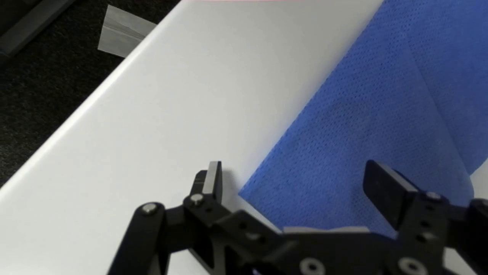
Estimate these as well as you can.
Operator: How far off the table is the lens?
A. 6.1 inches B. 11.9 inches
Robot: A
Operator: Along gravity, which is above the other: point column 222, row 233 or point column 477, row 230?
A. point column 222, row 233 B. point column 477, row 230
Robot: B
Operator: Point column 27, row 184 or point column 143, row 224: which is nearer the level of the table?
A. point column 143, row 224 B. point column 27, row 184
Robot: B
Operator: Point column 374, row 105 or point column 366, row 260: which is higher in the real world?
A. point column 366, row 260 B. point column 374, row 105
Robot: A
